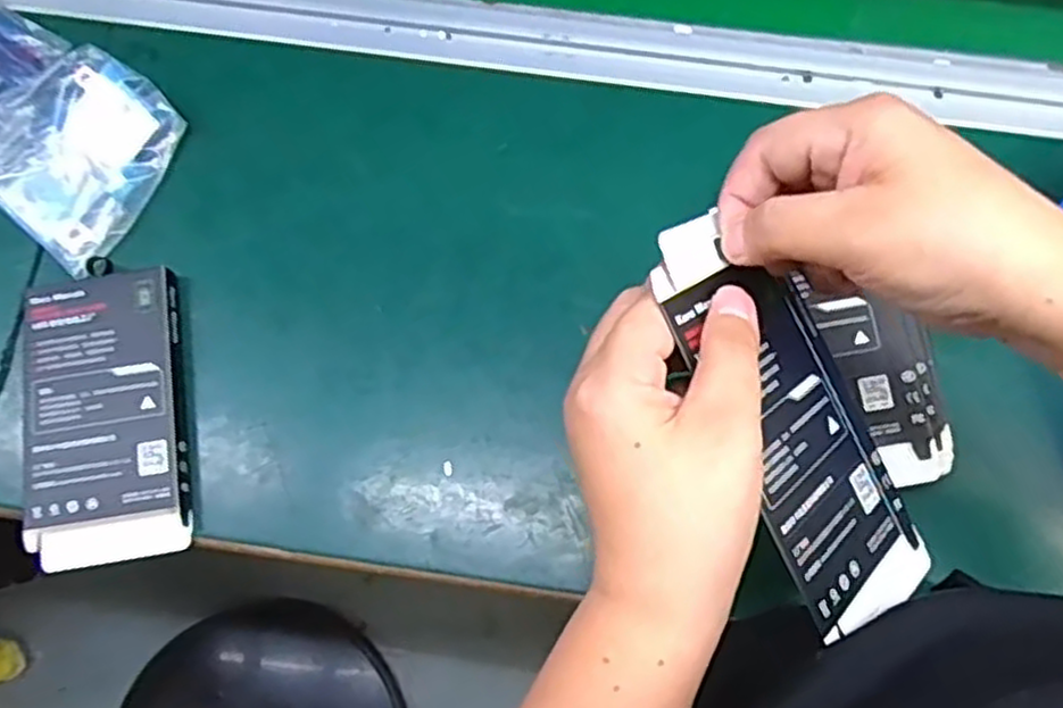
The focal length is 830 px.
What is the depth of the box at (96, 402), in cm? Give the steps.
Opposite edges: (90, 276), (110, 564)
Actual size ≈ 15.0 cm
Size in pixels = √((110 − 90)² + (564 − 276)²) = 289 px
Depth = focal length × actual size ÷ size in pixels = 830 × 15.0 ÷ 289 = 43.1 cm
